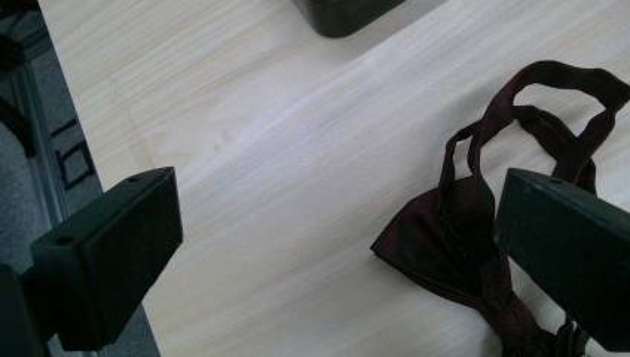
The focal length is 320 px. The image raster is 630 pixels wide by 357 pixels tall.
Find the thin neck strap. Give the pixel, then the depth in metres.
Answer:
[549,95], 0.155 metres

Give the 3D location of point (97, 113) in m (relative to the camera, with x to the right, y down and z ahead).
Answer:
(-0.141, -0.042, 0.207)

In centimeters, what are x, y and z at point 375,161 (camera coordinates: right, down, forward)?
(3.1, -0.9, 16.5)

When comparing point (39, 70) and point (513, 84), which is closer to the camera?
point (513, 84)

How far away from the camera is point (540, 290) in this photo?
0.462 feet

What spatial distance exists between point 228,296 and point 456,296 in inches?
4.36

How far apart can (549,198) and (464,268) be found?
0.070 m

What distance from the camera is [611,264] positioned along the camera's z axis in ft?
0.202

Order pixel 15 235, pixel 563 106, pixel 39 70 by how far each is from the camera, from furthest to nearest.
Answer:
1. pixel 39 70
2. pixel 15 235
3. pixel 563 106

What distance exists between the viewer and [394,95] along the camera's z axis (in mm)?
170

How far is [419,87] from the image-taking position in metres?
0.168

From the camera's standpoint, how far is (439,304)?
0.147 m

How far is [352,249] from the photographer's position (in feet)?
0.522

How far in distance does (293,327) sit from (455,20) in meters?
0.180

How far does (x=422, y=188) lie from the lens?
0.519 ft

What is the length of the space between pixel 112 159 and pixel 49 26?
0.404ft

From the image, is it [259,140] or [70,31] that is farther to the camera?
[70,31]

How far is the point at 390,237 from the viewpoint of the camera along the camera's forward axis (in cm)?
14.5
